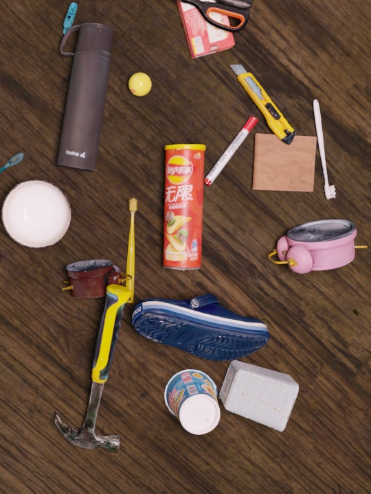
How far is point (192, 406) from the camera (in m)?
1.065
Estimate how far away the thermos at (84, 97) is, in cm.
108.2
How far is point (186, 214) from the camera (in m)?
1.065
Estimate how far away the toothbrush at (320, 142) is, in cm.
113.1
